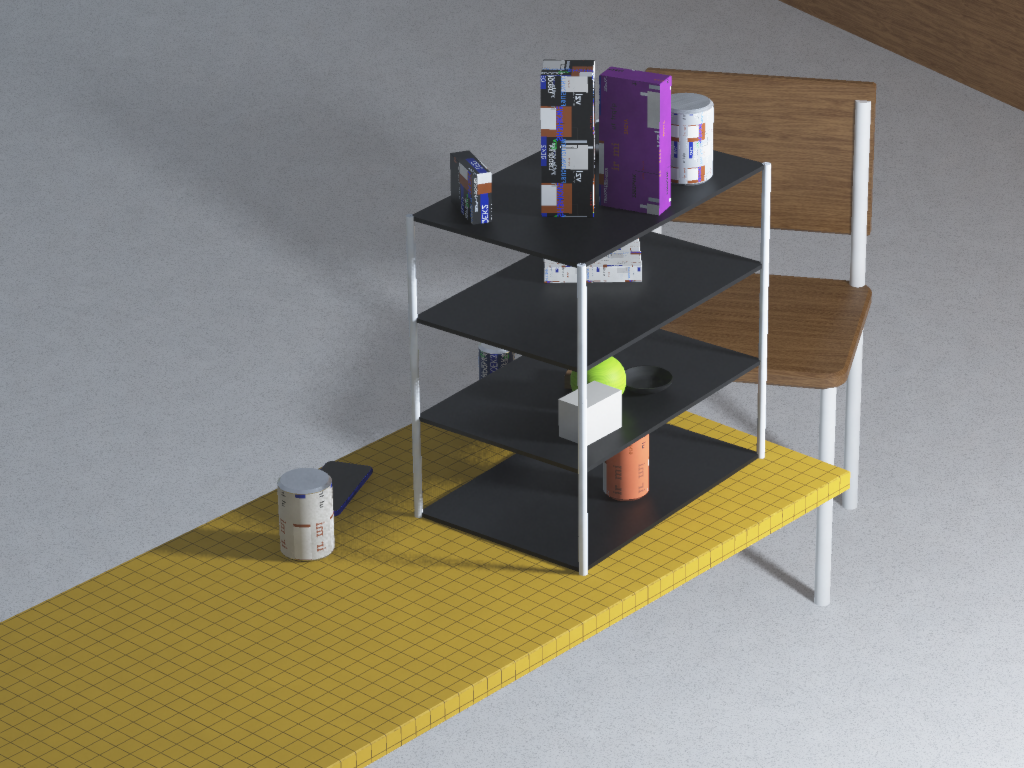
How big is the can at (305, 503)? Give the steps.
Real span ~ 12.6 cm
Endpoints: (304, 468), (307, 561)
Span in the image = sqrt((307 - 304)**2 + (561 - 468)**2) = 93 px
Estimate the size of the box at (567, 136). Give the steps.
Real span ~ 20.8 cm
Endpoints: (567, 60), (567, 216)
Span in the image = 216 - 60 = 156 px
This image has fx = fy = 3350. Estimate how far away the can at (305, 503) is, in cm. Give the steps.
Distance from the camera = focal length * real span / span in the image = 3350 * 12.6 / 93 = 453.9 cm
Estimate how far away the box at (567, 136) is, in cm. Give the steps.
Distance from the camera = focal length * real span / span in the image = 3350 * 20.8 / 156 = 446.7 cm
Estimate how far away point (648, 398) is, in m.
4.638
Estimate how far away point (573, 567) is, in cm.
451.5
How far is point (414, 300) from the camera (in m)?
4.518
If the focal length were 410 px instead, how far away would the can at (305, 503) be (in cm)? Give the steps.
Distance from the camera = focal length * real span / span in the image = 410 * 12.6 / 93 = 55.5 cm
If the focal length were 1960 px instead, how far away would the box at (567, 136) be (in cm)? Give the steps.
Distance from the camera = focal length * real span / span in the image = 1960 * 20.8 / 156 = 261.3 cm
